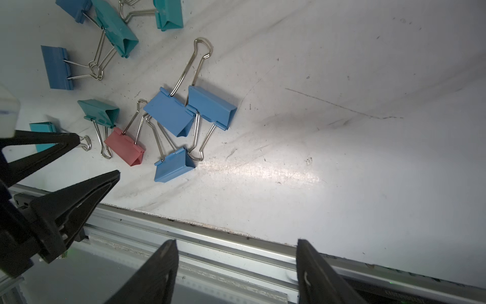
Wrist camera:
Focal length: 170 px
(1) If this picture were projected onto a screen, which side would the teal clip @ column 120, row 35 be on for the audience in front: left or right?
Solution: left
(2) If a loop walks image rows from top to bottom, which of the pink binder clip @ column 123, row 146 or the teal clip @ column 120, row 35 does it hit last?
Solution: the pink binder clip
(3) If the picture were flipped upside down, would the pink binder clip @ column 123, row 146 be above the teal clip @ column 120, row 35?
Solution: yes
